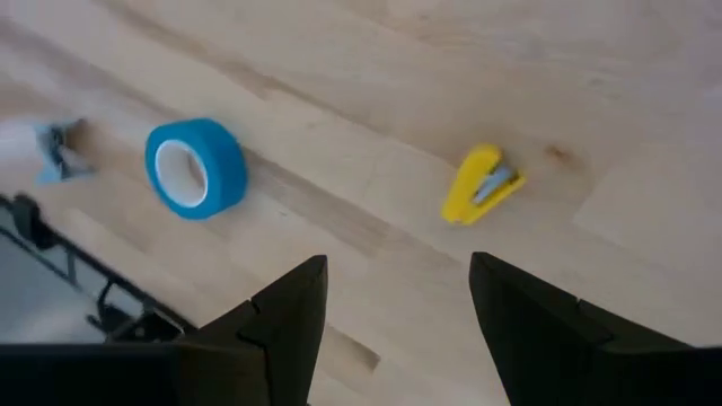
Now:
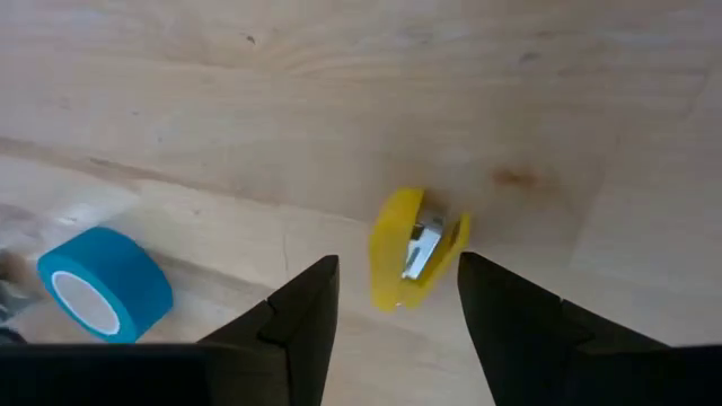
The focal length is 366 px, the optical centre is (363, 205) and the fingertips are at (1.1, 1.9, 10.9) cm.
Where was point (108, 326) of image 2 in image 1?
[191, 198]
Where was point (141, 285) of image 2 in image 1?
[231, 174]
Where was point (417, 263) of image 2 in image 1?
[482, 193]
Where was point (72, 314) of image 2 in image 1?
[157, 180]
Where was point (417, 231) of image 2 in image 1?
[494, 169]
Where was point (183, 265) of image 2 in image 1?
[271, 167]
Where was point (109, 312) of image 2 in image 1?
[202, 186]
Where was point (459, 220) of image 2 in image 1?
[514, 172]
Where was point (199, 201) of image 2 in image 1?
[317, 118]
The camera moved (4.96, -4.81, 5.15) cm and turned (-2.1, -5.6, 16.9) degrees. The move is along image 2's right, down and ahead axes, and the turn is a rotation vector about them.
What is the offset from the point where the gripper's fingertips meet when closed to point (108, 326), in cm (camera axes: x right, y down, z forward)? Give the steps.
Same point in image 1: (191, 198)
Lens distortion: small
Corrected for the turn = (191, 198) rotated by (2.1, 5.6, -16.9) degrees = (236, 228)
Parallax in x = 236 - 108 = 128 px
Pixels from centre = 236 - 363 = -127 px
Depth = (focal length * move right - pixels from centre * move ahead) / parallax = (366 * 4.96 - (-127) * 5.15) / 128 = (1815.36 - (-654.05)) / 128 = 2469.41 / 128 = 19.3 cm
Right of the camera: about -13.6 cm
Down from the camera: about 6.5 cm
From the fingertips = (right, down, depth) - fingertips = (-13.6, 6.5, 19.3) - (1.1, 1.9, 10.9) = (-14.7, 4.6, 8.4) cm
Is that point where the fingertips would close? no
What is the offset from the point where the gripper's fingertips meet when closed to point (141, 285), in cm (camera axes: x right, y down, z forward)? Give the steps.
Same point in image 1: (231, 174)
Lens distortion: small
Corrected for the turn = (231, 174) rotated by (2.1, 5.6, -16.9) degrees = (264, 195)
Parallax in x = 264 - 141 = 123 px
Pixels from centre = 264 - 363 = -99 px
Depth = (focal length * move right - pixels from centre * move ahead) / parallax = (366 * 4.96 - (-99) * 5.15) / 123 = (1815.36 - (-509.85)) / 123 = 2325.21 / 123 = 18.9 cm
Right of the camera: about -11.6 cm
Down from the camera: about 4.2 cm
From the fingertips = (right, down, depth) - fingertips = (-11.6, 4.2, 18.9) - (1.1, 1.9, 10.9) = (-12.7, 2.3, 8.0) cm
Is that point where the fingertips would close? no
